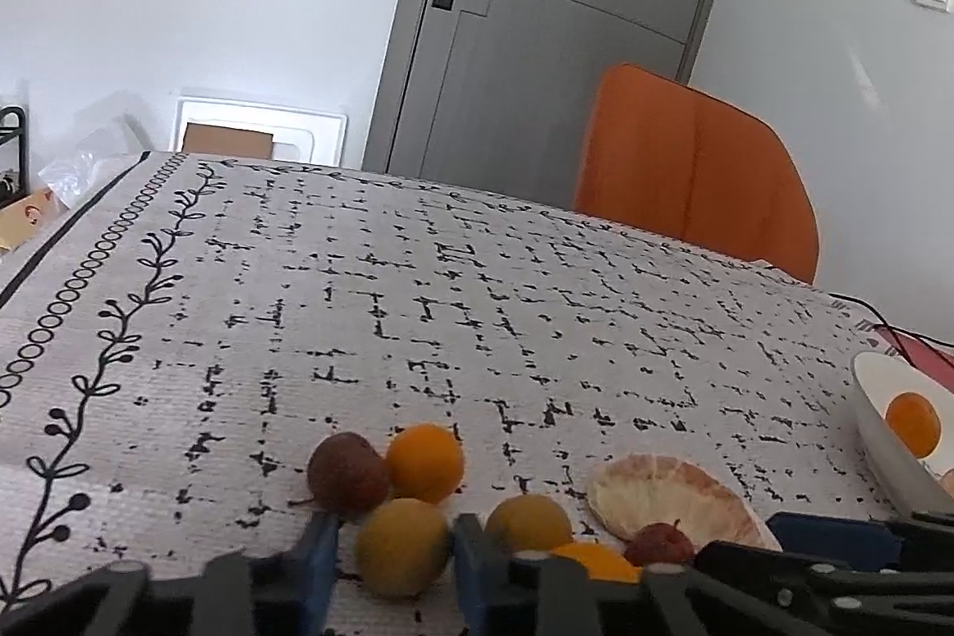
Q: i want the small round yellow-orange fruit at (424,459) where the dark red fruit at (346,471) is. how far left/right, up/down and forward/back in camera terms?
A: left 2.3 centimeters / down 0.2 centimeters / back 1.1 centimeters
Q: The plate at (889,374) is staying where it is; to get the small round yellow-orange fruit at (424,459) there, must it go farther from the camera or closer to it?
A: farther
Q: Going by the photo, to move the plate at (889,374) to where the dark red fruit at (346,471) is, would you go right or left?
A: left
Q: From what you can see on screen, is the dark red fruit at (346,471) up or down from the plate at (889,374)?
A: down
